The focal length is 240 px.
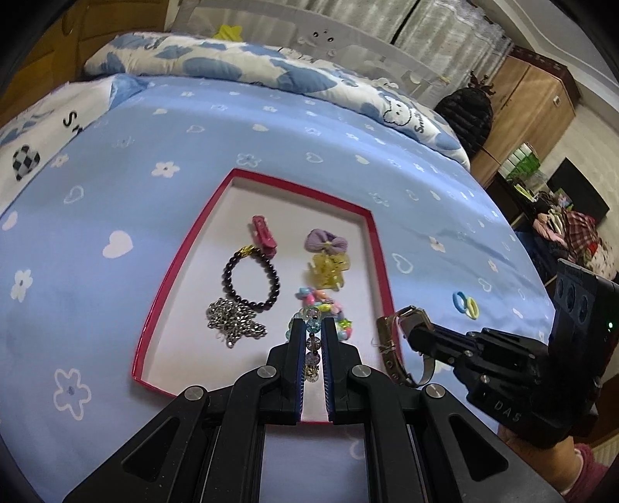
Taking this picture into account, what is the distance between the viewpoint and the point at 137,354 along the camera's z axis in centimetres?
12.2

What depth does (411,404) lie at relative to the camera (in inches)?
2.50

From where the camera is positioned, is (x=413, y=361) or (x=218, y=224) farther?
(x=218, y=224)

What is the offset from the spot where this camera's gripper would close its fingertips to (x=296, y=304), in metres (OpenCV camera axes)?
(-0.016, 0.004, 0.100)

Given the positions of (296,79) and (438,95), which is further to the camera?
(438,95)

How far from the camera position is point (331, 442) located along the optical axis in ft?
0.50

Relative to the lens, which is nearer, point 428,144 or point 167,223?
point 167,223

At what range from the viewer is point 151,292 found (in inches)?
7.00

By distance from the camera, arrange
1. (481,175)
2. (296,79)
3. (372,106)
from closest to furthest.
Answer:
1. (296,79)
2. (372,106)
3. (481,175)

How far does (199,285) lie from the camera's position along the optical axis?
203 millimetres

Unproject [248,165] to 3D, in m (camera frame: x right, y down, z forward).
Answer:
(-0.104, -0.161, 0.350)

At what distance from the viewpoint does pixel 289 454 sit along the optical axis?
5.40 inches

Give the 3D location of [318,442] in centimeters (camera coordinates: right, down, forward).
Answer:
(0.4, 13.8, 14.9)

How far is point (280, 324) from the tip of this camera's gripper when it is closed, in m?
0.09

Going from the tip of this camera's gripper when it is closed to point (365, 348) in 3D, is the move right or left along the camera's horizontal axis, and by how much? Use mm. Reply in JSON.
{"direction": "right", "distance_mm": 52}

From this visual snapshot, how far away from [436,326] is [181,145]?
1.441 ft

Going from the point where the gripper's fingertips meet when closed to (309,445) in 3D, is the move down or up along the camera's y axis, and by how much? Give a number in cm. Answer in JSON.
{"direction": "down", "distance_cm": 10.4}

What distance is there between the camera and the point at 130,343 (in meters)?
0.14

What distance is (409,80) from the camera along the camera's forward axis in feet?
3.94

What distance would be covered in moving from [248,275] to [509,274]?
0.70 metres

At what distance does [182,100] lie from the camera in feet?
1.42

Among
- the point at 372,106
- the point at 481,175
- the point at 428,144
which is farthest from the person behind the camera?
the point at 481,175

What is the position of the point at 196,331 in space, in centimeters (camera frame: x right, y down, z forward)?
(-9.7, 5.4, 17.6)

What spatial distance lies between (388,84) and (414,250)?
144.5 centimetres

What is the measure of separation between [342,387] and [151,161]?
0.39 m

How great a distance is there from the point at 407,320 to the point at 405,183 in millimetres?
473
